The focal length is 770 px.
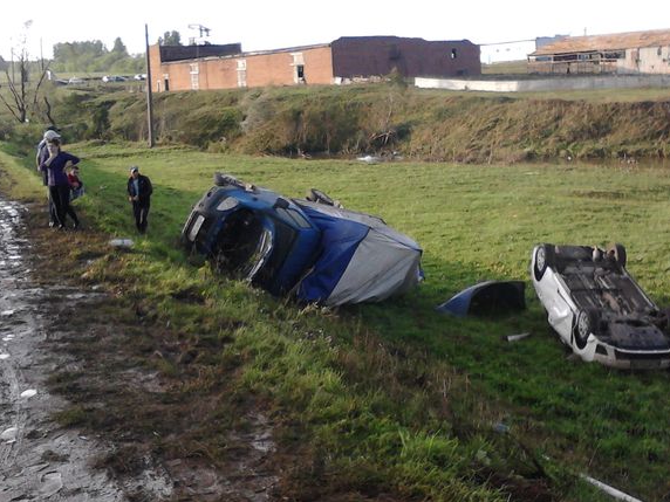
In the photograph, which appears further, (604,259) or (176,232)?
(176,232)

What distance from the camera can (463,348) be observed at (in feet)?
35.3

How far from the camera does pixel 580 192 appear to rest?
23720 millimetres

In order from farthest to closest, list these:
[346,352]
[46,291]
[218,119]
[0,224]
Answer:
1. [218,119]
2. [0,224]
3. [46,291]
4. [346,352]

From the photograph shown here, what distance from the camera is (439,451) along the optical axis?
4947 millimetres

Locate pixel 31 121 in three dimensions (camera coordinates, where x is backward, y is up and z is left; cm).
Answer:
(-6134, 993, 2321)

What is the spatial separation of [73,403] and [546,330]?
7850mm

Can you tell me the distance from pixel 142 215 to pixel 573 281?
722cm

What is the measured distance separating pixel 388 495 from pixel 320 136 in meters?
48.8

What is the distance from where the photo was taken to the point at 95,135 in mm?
59144

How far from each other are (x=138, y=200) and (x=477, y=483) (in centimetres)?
998

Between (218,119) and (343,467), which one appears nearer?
(343,467)

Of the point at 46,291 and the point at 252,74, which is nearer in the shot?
the point at 46,291

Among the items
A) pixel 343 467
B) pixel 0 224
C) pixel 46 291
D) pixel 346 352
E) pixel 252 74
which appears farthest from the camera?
pixel 252 74

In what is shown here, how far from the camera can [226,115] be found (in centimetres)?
5924

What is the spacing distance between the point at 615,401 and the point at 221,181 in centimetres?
801

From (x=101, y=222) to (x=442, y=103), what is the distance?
4120 centimetres

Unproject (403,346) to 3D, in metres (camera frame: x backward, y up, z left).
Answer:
(-9.98, -1.25, -0.89)

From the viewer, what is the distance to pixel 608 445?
785 cm

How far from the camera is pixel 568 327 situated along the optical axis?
10.8m

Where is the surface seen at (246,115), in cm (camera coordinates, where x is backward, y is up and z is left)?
(-5784, 998, 646)

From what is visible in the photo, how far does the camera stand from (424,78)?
6403 cm

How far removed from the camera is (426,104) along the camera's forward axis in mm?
52221
